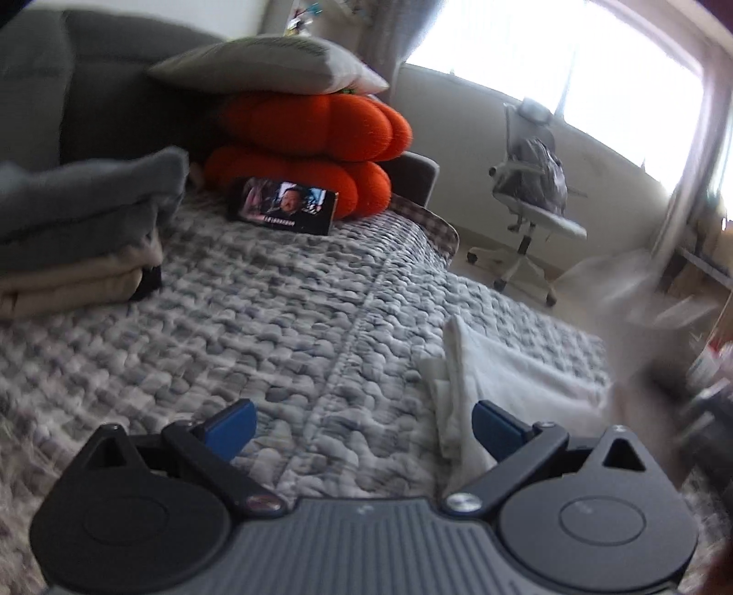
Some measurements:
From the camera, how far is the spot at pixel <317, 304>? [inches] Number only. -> 13.1
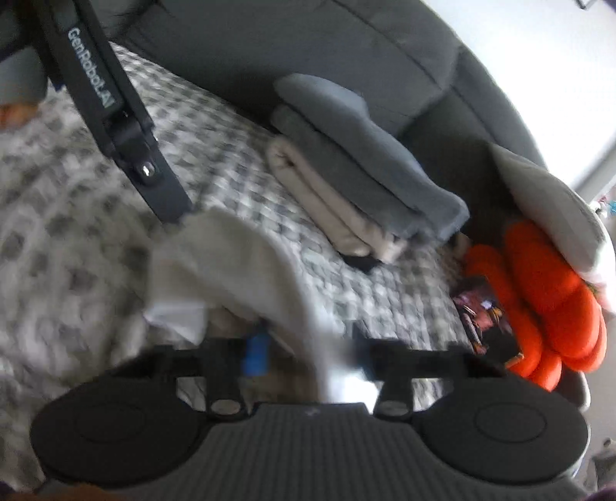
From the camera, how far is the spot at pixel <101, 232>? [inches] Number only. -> 5.9
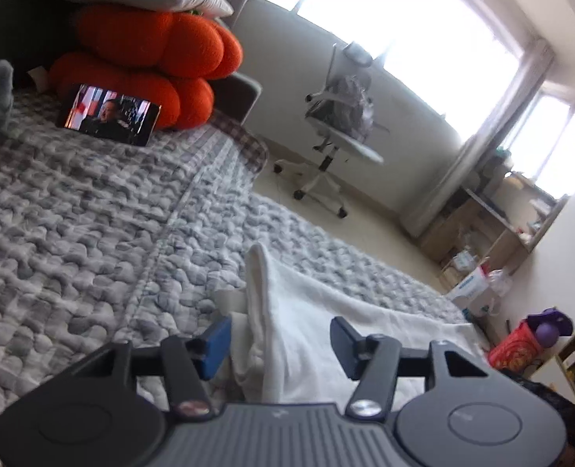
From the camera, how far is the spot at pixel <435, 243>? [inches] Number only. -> 94.2
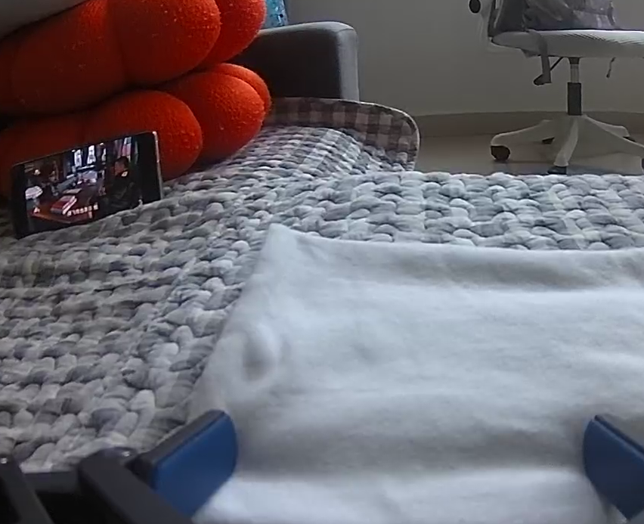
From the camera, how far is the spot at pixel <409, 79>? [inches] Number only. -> 86.8
